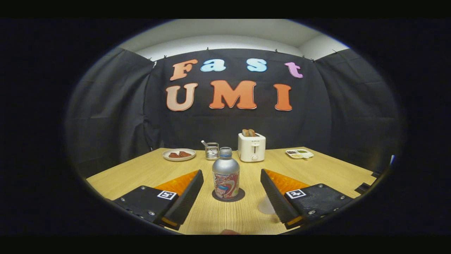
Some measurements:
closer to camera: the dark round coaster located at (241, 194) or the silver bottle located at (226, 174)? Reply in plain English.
Of the dark round coaster located at (241, 194) and the silver bottle located at (226, 174), the one in front from the camera's view is the silver bottle.
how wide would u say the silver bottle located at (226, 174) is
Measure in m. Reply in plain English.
The real width of the silver bottle located at (226, 174) is roughly 0.06 meters.
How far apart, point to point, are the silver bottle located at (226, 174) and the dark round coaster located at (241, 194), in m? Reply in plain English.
The distance separating the silver bottle located at (226, 174) and the dark round coaster located at (241, 194) is roughly 0.12 meters.
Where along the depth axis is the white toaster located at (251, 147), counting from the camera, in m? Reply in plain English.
The white toaster located at (251, 147) sits 0.53 meters from the camera.
